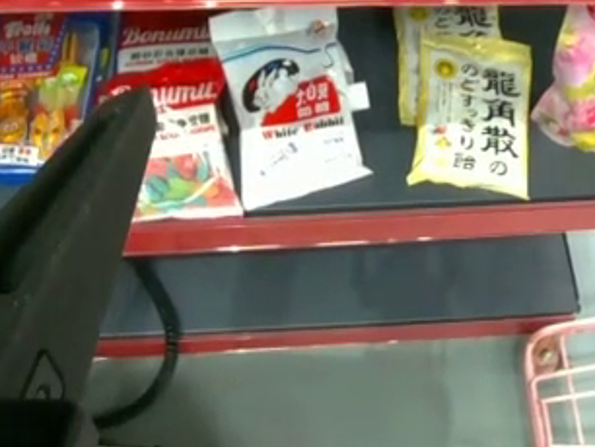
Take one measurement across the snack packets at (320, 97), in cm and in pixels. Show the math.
Real size ≈ 14.5 cm
Edge pixels: (237, 112), (365, 89)
Size in the image = √((365 - 237)² + (112 - 89)²) = 130 px
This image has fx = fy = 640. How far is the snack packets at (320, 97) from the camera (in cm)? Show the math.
Depth = focal length · real size / size in the image = 640 · 14.5 / 130 = 71.4 cm
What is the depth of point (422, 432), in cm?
104.2
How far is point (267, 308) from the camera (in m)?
1.033
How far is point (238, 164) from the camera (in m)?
0.695
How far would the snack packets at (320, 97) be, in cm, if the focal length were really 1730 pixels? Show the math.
Depth = focal length · real size / size in the image = 1730 · 14.5 / 130 = 193.0 cm
